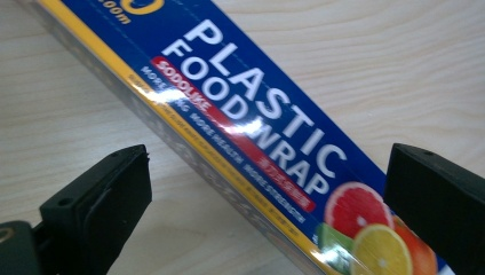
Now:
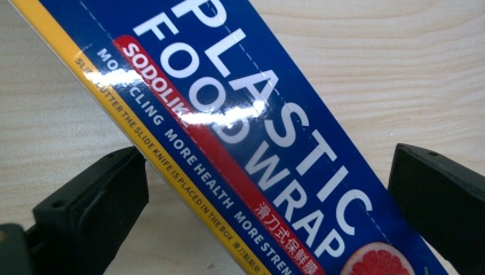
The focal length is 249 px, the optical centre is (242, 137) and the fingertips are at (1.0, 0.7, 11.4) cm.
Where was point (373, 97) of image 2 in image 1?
[349, 86]
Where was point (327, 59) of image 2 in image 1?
[305, 59]
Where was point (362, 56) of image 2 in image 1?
[334, 54]
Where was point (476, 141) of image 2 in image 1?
[447, 112]
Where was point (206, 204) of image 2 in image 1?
[224, 162]
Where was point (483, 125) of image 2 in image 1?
[452, 98]
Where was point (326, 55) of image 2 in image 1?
[304, 57]
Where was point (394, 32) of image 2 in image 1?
[358, 31]
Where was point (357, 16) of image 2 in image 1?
[325, 23]
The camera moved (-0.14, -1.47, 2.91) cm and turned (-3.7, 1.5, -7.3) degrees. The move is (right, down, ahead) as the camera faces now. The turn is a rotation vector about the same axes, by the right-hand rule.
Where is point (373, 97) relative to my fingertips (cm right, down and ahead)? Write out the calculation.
In image 1: (349, 86)
Lens distortion: small
Without the rotation = (349, 86) rotated by (3.7, -1.5, 7.3) degrees = (349, 83)
Disparity in x = 349 - 373 = -24 px
Pixels from centre = 349 - 242 = 107 px
Depth = (focal length * move right - pixels from centre * move ahead) / disparity = (249 * (-0.14) - 107 * 2.91) / (-24) = (-34.86 - 311.37) / (-24) = -346.23 / (-24) = 14.4 cm
Right of the camera = (x - centre x) * depth / focal length = (373 - 242) * 14.4 / 249 = 7.6 cm
Down from the camera = (y - centre y) * depth / focal length = (97 - 137) * 14.4 / 249 = -2.3 cm
Offset = (right, down, depth) - fingertips = (7.6, -2.3, 14.4) - (1.0, 0.7, 11.4) = (6.6, -3.0, 3.0) cm
Between the fingers? no
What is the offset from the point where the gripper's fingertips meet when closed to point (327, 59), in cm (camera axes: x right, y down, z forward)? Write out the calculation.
In image 1: (305, 59)
Lens distortion: small
Without the rotation = (305, 59) rotated by (3.7, -1.5, 7.3) degrees = (310, 50)
Disparity in x = 310 - 327 = -17 px
Pixels from centre = 310 - 242 = 68 px
Depth = (focal length * move right - pixels from centre * move ahead) / disparity = (249 * (-0.14) - 68 * 2.91) / (-17) = (-34.86 - 197.88) / (-17) = -232.74 / (-17) = 13.7 cm
Right of the camera = (x - centre x) * depth / focal length = (327 - 242) * 13.7 / 249 = 4.7 cm
Down from the camera = (y - centre y) * depth / focal length = (59 - 137) * 13.7 / 249 = -4.3 cm
Offset = (right, down, depth) - fingertips = (4.7, -4.3, 13.7) - (1.0, 0.7, 11.4) = (3.7, -5.0, 2.3) cm
Between the fingers? no
